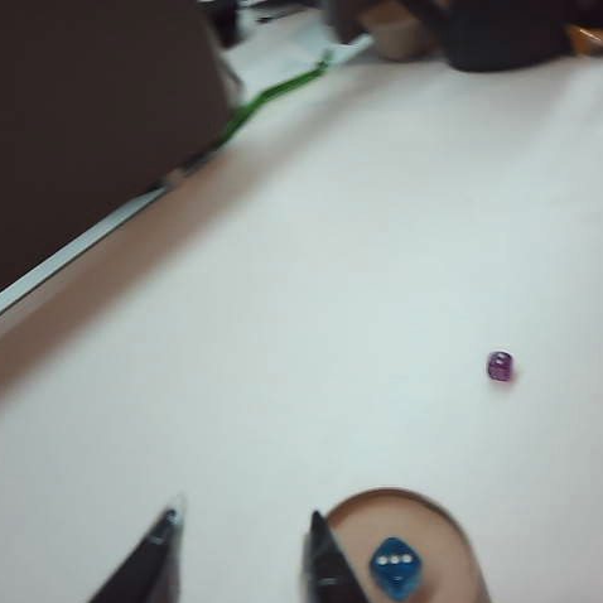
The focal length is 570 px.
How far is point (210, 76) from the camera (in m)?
0.598
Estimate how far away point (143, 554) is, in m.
0.084
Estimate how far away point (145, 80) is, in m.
0.539
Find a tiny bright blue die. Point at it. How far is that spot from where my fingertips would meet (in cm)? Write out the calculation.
Where the fingertips would meet: at (242, 533), depth ≈ 9.5 cm
Tiny bright blue die: at (395, 569), depth ≈ 16.3 cm
Ahead = object depth − fingertip depth = 16.3 − 9.5 = 6.8 cm
Right of the fingertips ≈ 3.7 cm
Down from the fingertips ≈ 3.7 cm
Distance = √(ahead² + right² + down²) = √(6.8² + 3.7² + 3.7²) = 8.6 cm
